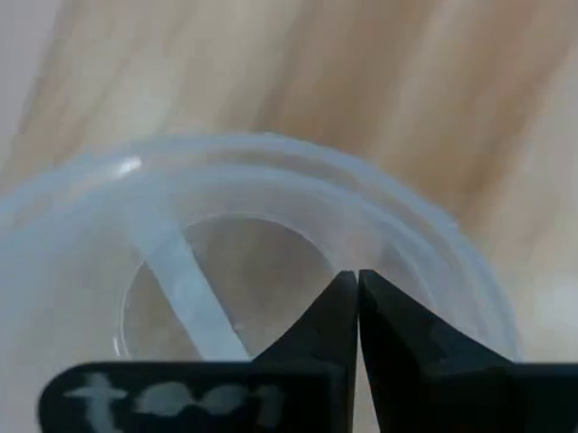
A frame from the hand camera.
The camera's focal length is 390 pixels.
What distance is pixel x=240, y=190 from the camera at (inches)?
Approx. 4 in.
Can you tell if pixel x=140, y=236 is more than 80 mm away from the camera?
Yes.
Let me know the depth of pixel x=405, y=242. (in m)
Approx. 0.12 m.
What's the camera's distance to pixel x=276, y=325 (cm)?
Approx. 12 cm.
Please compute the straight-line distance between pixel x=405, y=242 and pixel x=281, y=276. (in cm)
Approx. 4 cm.
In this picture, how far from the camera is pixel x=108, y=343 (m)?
Approx. 0.11 m.
